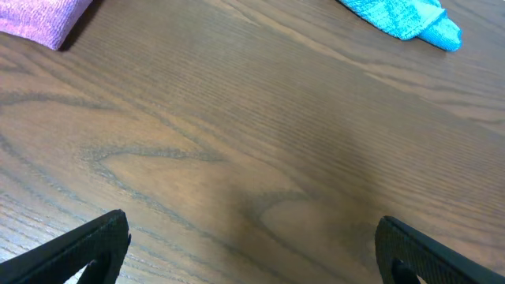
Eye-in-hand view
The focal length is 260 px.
Sideways adjustment for the cloth at x=37, y=20?
Should be 19.5 cm left.
Along the approach vector, what's the offset from the TCP to the cloth at x=37, y=20?
18.2 cm more.
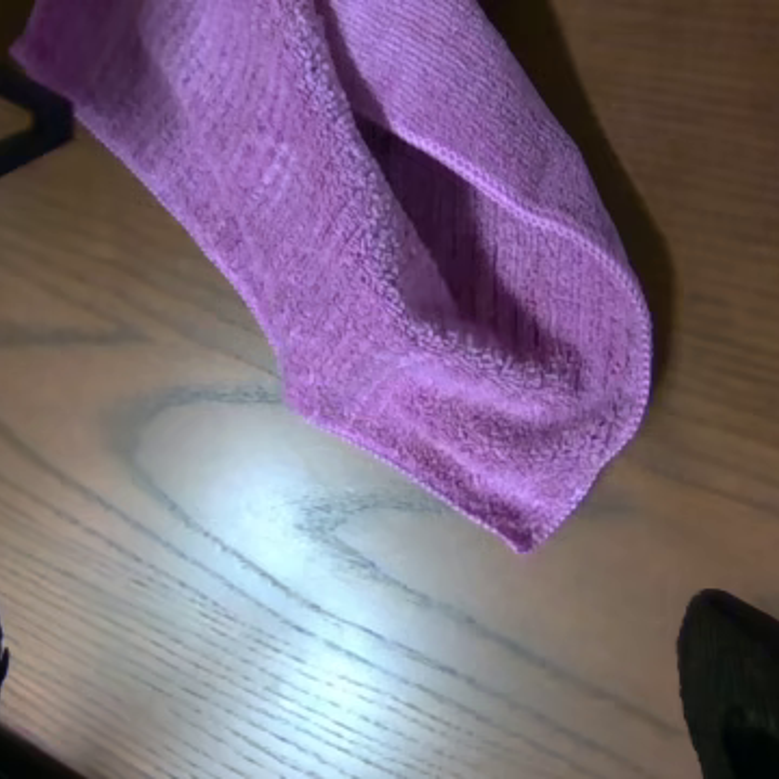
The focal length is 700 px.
Sideways adjustment for the cloth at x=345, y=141?
Should be 0.3 cm right.
Along the approach vector, what's the offset from the TCP to the cloth?
14.4 cm more.
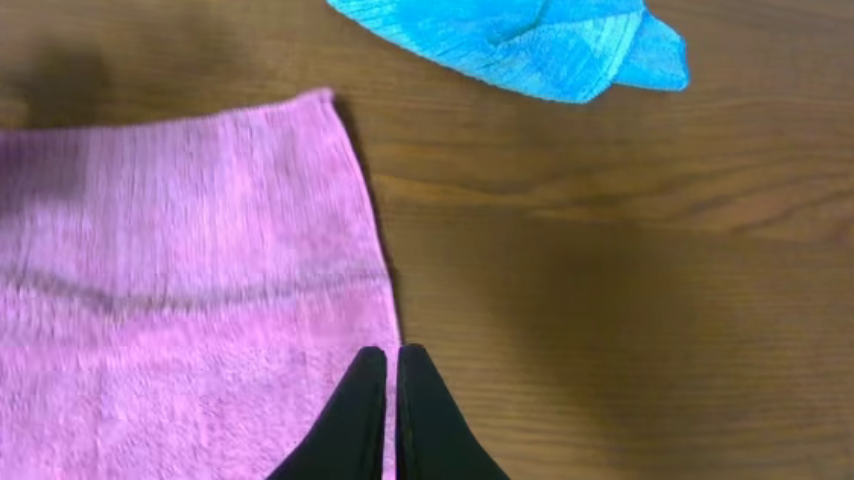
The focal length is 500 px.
Sideways adjustment for the cloth at x=152, y=300?
Should be 14.4 cm left.
Along the approach vector, what's the offset from the TCP to the cloth at x=152, y=300?
17.4 cm more.
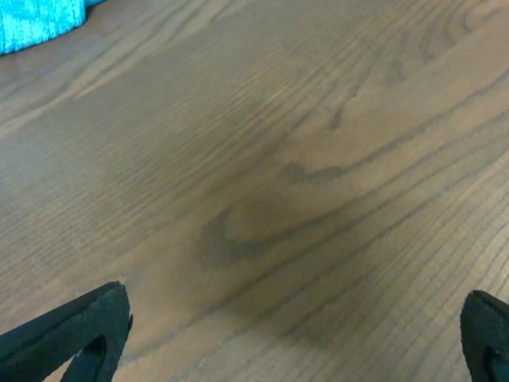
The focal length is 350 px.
Sideways adjustment for the cloth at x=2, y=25?
Should be 27.6 cm left.
Along the approach vector, what's the offset from the TCP to the cloth?
28.3 cm more.
